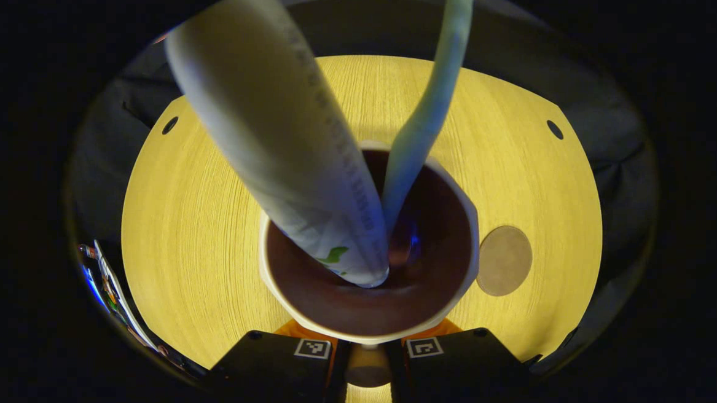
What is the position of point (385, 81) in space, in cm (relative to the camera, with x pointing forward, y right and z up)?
(24.2, 3.7, 20.6)

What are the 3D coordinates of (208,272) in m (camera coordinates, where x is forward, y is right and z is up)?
(0.205, -0.220, -0.112)

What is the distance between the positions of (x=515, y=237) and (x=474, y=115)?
0.20 metres

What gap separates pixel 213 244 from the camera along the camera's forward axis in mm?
213

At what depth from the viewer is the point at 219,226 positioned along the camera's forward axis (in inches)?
8.55

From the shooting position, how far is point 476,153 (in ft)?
0.69

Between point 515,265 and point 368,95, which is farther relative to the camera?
point 368,95

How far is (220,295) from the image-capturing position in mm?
198

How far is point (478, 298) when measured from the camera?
0.575ft

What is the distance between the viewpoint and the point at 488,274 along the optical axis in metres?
0.18

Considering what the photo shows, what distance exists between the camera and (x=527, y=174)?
7.91 inches

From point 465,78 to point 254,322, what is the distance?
54.6 centimetres

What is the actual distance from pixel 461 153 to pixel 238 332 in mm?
420

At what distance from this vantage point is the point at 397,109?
228 millimetres

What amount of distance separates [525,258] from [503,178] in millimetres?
128

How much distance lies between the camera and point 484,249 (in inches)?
7.38

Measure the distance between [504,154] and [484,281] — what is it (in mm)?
192

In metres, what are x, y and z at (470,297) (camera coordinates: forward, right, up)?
(0.177, 0.131, -0.126)

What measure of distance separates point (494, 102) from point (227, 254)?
0.48 metres
